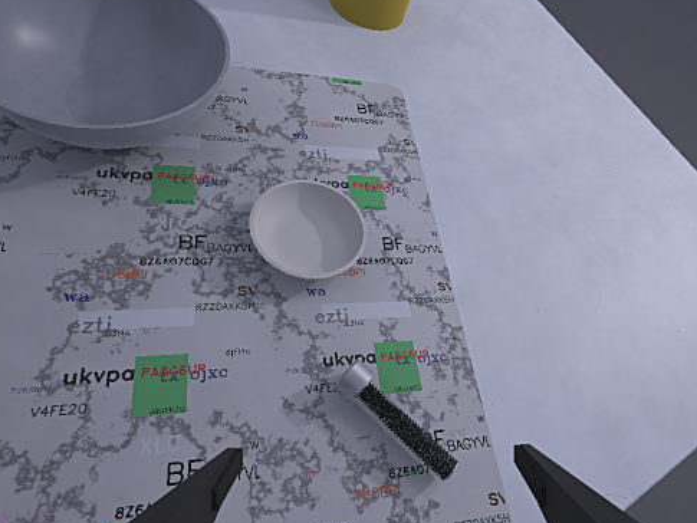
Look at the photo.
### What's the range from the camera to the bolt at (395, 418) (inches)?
11.8 in

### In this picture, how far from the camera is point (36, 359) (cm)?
29.1 cm

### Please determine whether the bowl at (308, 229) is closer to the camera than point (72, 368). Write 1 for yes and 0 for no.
0

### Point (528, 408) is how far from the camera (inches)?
13.4 in

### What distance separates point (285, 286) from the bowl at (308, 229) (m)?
0.051 m

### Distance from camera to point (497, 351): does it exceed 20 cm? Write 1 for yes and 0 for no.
1

